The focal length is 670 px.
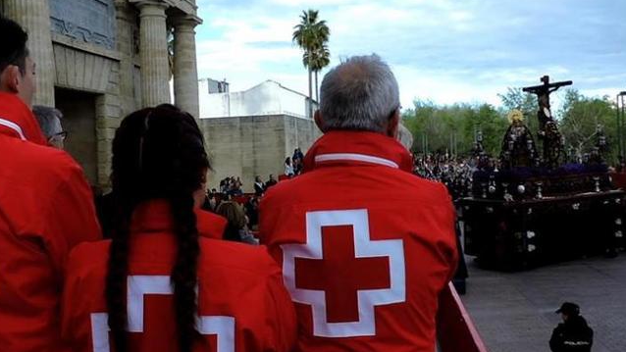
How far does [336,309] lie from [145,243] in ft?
2.21

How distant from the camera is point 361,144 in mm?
2340

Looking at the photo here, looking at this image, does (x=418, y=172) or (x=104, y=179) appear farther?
(x=418, y=172)

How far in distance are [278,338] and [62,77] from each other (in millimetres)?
13303

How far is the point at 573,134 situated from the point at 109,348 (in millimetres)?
65864

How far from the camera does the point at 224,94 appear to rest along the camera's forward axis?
61.4 m

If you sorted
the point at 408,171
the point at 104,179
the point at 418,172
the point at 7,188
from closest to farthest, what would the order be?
the point at 7,188 → the point at 408,171 → the point at 104,179 → the point at 418,172

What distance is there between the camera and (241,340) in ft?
6.23

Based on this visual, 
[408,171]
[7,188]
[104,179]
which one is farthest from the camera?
[104,179]

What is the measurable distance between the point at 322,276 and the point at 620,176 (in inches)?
1046

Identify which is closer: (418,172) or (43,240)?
(43,240)

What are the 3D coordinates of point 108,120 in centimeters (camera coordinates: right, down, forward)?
(-504, -138, 1628)

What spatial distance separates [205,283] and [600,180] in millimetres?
17911

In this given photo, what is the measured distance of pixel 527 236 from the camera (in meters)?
15.7

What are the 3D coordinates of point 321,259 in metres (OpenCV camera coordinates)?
(0.03, 0.28, 2.23)

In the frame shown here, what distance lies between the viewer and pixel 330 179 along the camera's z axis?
2313mm

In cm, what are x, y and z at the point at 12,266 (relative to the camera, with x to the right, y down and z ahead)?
(-91, 27, 200)

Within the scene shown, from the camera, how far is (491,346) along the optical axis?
32.2 feet

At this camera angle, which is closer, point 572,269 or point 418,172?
point 572,269

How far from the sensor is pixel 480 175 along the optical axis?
1647cm

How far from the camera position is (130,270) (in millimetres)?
1881

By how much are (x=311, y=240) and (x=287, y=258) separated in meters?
0.11

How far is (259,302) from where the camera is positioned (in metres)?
1.93
